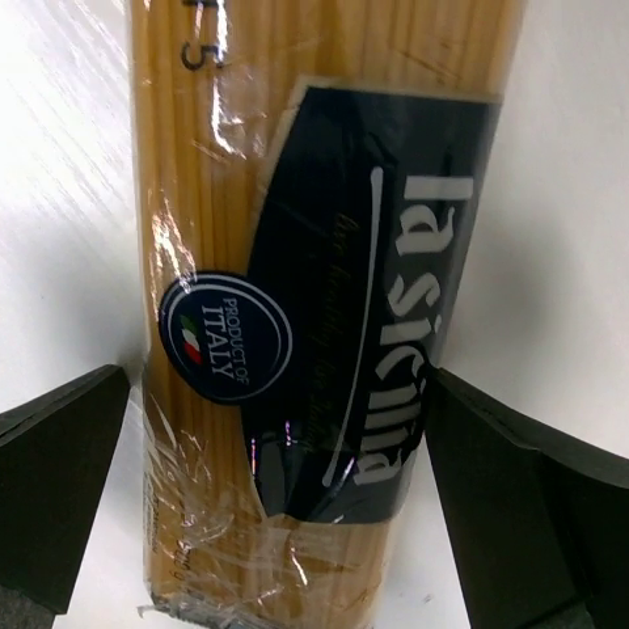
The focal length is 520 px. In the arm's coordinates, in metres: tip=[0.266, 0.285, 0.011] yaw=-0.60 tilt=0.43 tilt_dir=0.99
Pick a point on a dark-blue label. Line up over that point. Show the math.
Dark-blue label: at (224, 333)
Going straight down, the gripper lands at: (270, 376)
Error right in the image ≈ -0.008 m
Error up in the image ≈ 0.030 m
Image right, in the arm's axes = (cos(yaw), sin(yaw)) = (cos(-0.60), sin(-0.60)) = (0.825, -0.565)
Image up, in the arm's axes = (-sin(yaw), cos(yaw)) = (0.565, 0.825)
Move = error right × image right + error up × image up = -0.008 × (0.825, -0.565) + 0.030 × (0.565, 0.825) = (0.010, 0.029) m
Goal = tip + move = (0.266, 0.285) + (0.010, 0.029) = (0.276, 0.314) m
Distance to move = √(0.010² + 0.029²) = 0.031 m
Lined up before the move (within 0.02 m)? 0.031 ≥ 0.02, so no
